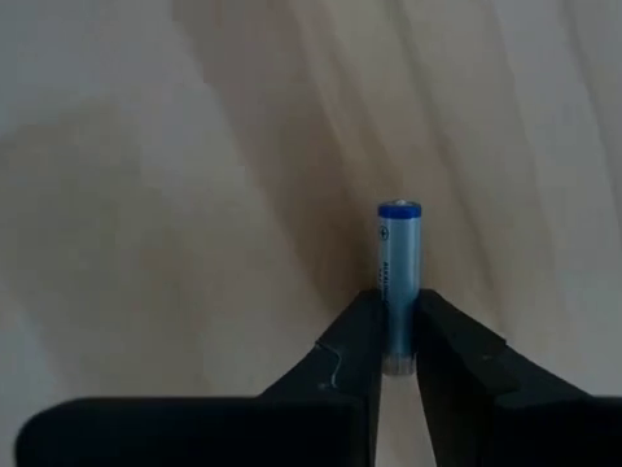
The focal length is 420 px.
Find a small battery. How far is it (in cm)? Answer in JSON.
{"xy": [399, 265], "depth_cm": 9.8}
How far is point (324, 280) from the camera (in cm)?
11.2
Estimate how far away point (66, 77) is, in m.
0.100
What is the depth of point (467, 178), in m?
0.107
